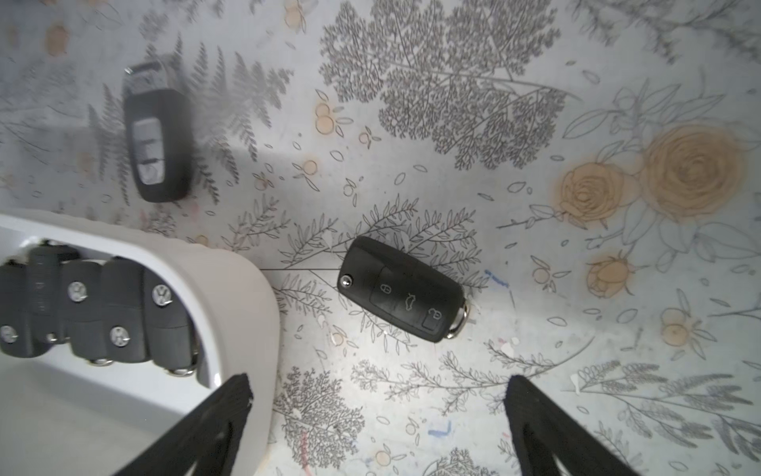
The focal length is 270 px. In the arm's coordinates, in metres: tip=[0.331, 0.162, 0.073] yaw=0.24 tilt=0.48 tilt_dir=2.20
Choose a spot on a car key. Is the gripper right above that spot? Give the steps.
Car key: pixel (416, 298)
Spot straight below the gripper: (398, 330)
Error right in the picture ≈ 0.012 m
Error up in the picture ≈ 0.022 m
Picture right, in the arm's axes = (cos(yaw), sin(yaw)) = (cos(0.24), sin(0.24)) = (0.971, 0.238)
Picture up, in the arm's axes = (-sin(yaw), cos(yaw)) = (-0.238, 0.971)
Move = error right * picture right + error up * picture up = 0.012 * (0.971, 0.238) + 0.022 * (-0.238, 0.971) = (0.006, 0.024) m
Target = tip + move = (0.331, 0.162) + (0.006, 0.024) = (0.337, 0.186) m
Distance to move = sqrt(0.006^2 + 0.024^2) = 0.025 m
Lined up (within 0.02 m)? 0.025 >= 0.02, so no
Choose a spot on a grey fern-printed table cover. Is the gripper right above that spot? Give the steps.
Grey fern-printed table cover: pixel (535, 141)
Spot straight below the gripper: (398, 330)
Error right in the picture ≈ 0.070 m
Error up in the picture ≈ 0.095 m
Picture right, in the arm's axes = (cos(yaw), sin(yaw)) = (cos(0.24), sin(0.24)) = (0.971, 0.238)
Picture up, in the arm's axes = (-sin(yaw), cos(yaw)) = (-0.238, 0.971)
Move = error right * picture right + error up * picture up = 0.070 * (0.971, 0.238) + 0.095 * (-0.238, 0.971) = (0.045, 0.109) m
Target = tip + move = (0.331, 0.162) + (0.045, 0.109) = (0.376, 0.271) m
Distance to move = sqrt(0.045^2 + 0.109^2) = 0.118 m
Lined up (within 0.02 m)? 0.118 >= 0.02, so no
